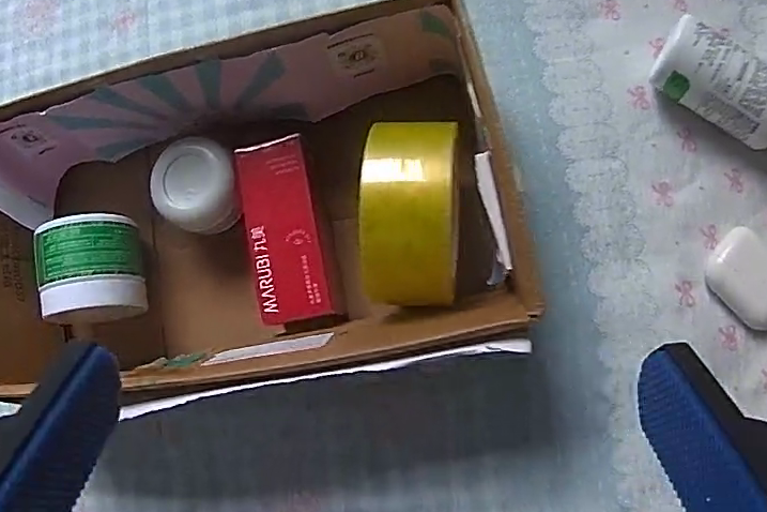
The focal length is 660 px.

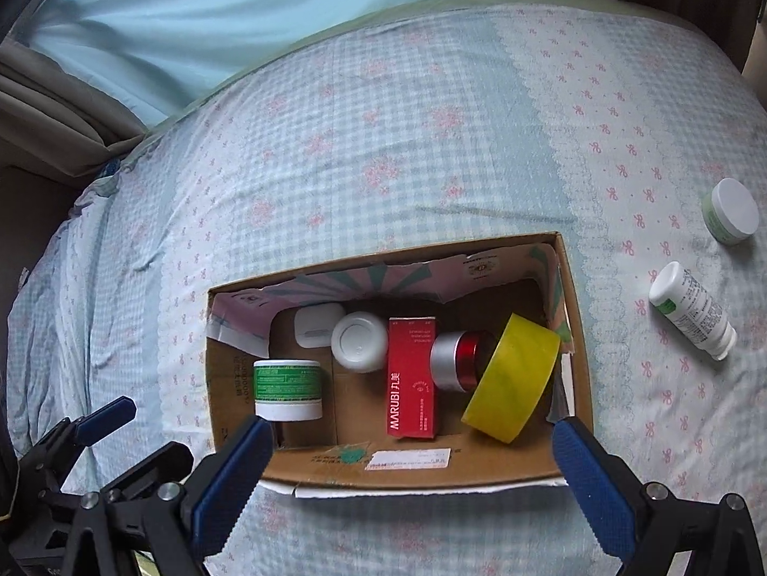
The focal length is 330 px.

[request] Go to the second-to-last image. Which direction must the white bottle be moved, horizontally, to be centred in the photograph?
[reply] left
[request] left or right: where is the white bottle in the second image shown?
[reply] right
